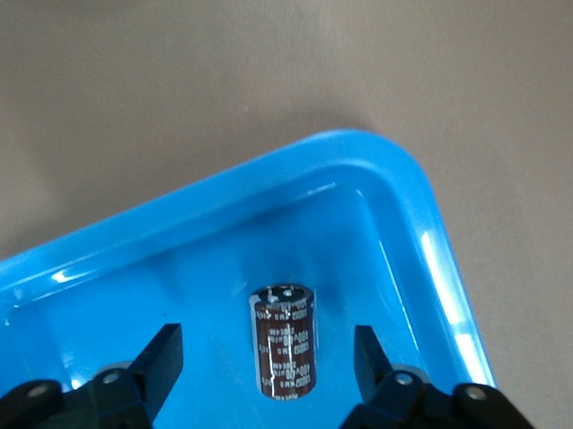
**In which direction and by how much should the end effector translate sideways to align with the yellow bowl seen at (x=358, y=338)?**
Not in view.

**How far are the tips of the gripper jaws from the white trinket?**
No white trinket in this image.

**Find a dark brown capacitor and give the pixel.**
(x=285, y=340)

